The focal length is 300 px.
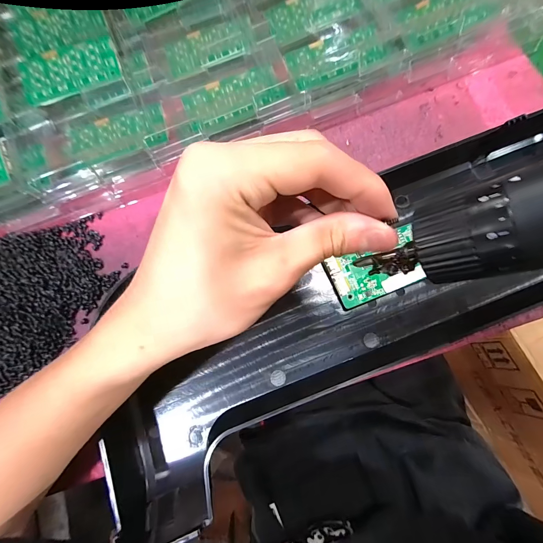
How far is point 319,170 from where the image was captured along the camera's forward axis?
0.106m

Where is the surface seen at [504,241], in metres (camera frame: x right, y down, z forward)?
(0.075, -0.009, 0.095)

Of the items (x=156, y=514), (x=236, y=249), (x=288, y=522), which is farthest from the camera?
(x=288, y=522)

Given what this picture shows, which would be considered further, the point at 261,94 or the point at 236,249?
the point at 261,94

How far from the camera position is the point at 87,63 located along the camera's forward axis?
28.6 centimetres

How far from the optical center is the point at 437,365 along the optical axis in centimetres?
40.4

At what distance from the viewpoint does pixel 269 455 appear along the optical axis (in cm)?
39.3

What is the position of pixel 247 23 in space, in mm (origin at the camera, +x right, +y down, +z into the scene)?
(-25, -257, 306)

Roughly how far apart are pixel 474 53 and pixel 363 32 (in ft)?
0.375

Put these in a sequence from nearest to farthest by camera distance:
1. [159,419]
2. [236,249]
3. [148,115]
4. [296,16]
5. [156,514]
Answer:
1. [236,249]
2. [156,514]
3. [159,419]
4. [148,115]
5. [296,16]

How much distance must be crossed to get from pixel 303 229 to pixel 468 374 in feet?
2.261

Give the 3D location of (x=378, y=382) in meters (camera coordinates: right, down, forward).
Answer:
(0.147, 0.153, 0.408)

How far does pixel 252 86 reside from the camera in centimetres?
28.6

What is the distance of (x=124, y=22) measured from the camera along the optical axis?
306 mm

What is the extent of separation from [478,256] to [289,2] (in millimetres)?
354

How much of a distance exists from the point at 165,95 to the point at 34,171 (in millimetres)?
142

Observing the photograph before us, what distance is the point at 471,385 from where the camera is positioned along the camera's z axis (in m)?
0.628

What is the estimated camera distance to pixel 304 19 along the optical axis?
1.010 feet

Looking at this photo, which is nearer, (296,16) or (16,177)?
(16,177)

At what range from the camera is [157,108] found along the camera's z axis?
0.932 ft

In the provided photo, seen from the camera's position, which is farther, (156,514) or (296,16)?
(296,16)

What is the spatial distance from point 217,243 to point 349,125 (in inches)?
10.01

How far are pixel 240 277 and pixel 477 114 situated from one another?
31.6 cm
